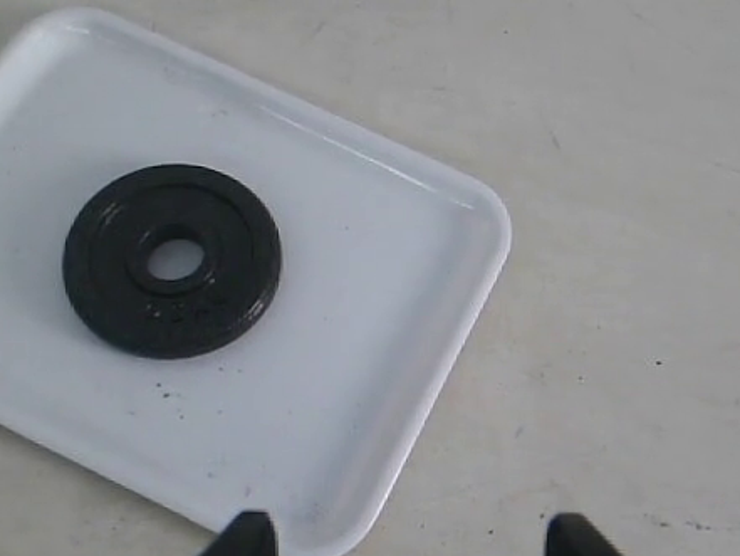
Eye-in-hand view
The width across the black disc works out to 9 cm.
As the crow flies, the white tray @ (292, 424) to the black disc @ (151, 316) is 7 cm.
